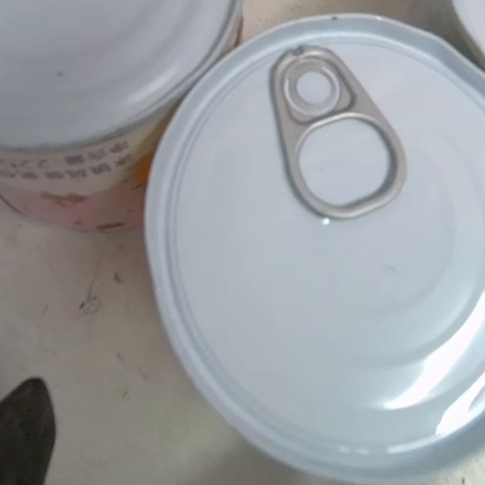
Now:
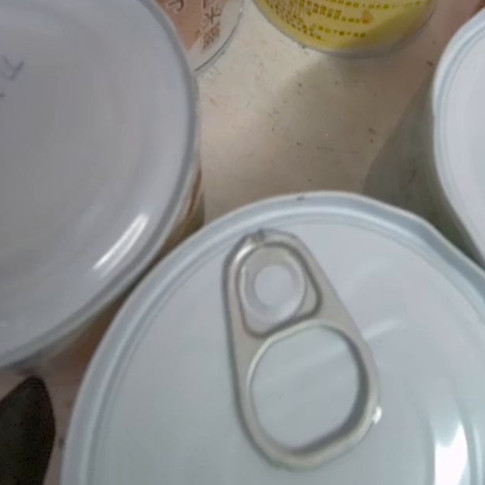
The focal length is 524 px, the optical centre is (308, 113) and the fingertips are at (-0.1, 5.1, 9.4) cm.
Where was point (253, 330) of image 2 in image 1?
[297, 119]
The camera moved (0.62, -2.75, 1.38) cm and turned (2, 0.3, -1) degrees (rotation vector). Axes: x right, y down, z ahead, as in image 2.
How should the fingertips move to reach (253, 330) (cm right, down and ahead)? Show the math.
In image 1: (297, 119)
Lens distortion: small
Without the rotation = (297, 119) rotated by (-2, -0.3, 1) degrees = (294, 137)
Parallax in y = 137 − 330 = -193 px
Pixels from centre = 137 − 113 = 24 px
Depth = (focal length × move down − pixels from centre × move ahead) ÷ parallax = (524 × (-2.75) − 24 × 1.38) ÷ (-193) = (-1441 − 33.12) ÷ (-193) = -1474.12 ÷ (-193) = 7.6 cm
Right of the camera ≈ -0.8 cm
Down from the camera ≈ 3.0 cm
Offset = (right, down, depth) − fingertips = (-0.8, 3.0, 7.6) − (-0.1, 5.1, 9.4) = (-0.7, -2.1, -1.8) cm
If I closed now, would that point be between the fingertips? no
